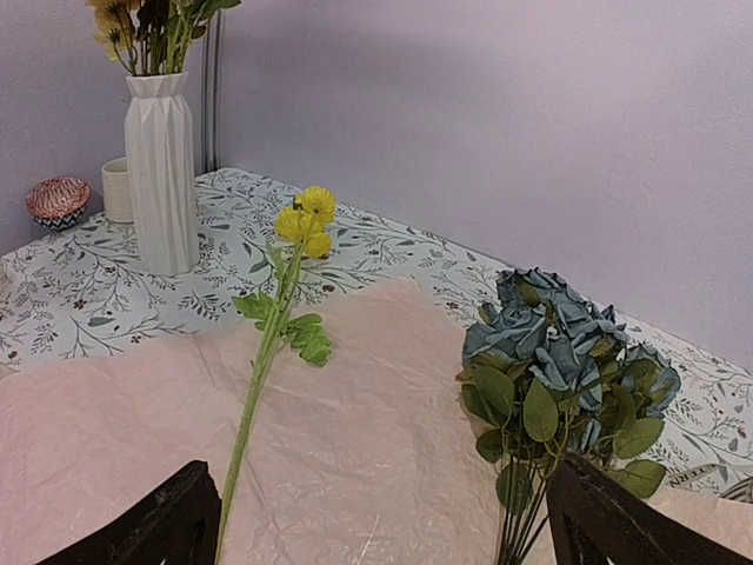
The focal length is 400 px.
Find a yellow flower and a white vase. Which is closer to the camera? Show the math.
Yellow flower: pixel (318, 200), depth ≈ 46.8 cm
White vase: pixel (158, 118), depth ≈ 34.7 cm
Comparison: 34.7 < 46.8
Answer: white vase
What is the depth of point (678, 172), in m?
0.40
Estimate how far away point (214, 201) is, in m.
0.64
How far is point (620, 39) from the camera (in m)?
0.37
